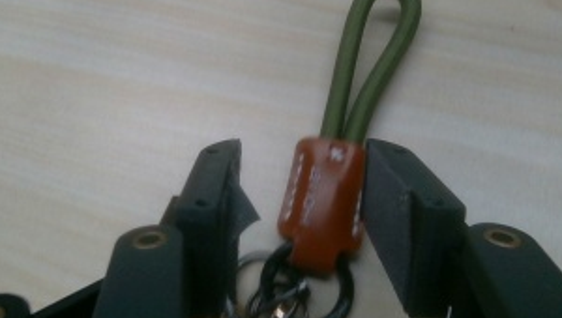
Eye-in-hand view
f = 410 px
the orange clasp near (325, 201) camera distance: 12 centimetres.
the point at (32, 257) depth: 15 centimetres.
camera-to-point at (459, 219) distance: 7 centimetres.
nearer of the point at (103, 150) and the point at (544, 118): The point at (544, 118).
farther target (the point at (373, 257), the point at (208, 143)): The point at (208, 143).
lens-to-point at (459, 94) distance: 14 centimetres.
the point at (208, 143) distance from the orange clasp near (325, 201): 5 centimetres.
